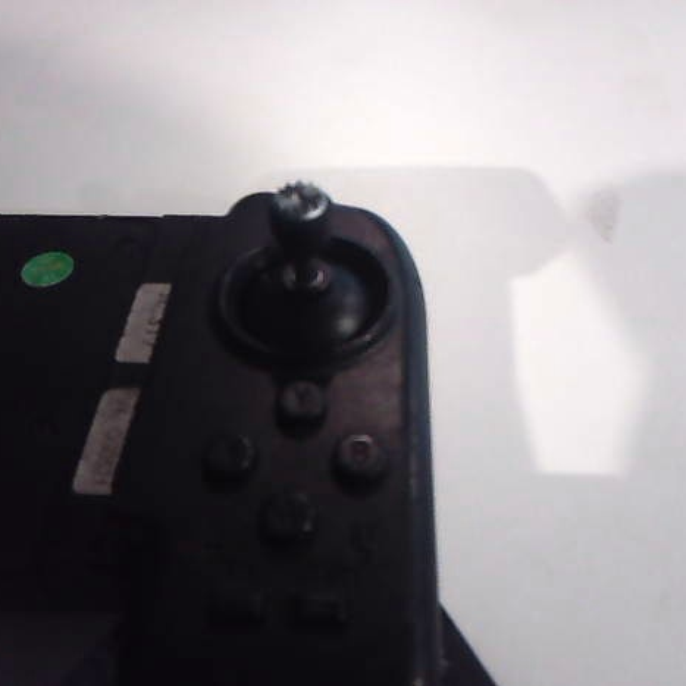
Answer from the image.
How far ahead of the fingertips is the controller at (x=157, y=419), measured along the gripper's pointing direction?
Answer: 0.012 m
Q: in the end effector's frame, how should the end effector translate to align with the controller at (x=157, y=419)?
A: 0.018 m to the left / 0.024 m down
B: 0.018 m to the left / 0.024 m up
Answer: B: 0.018 m to the left / 0.024 m up
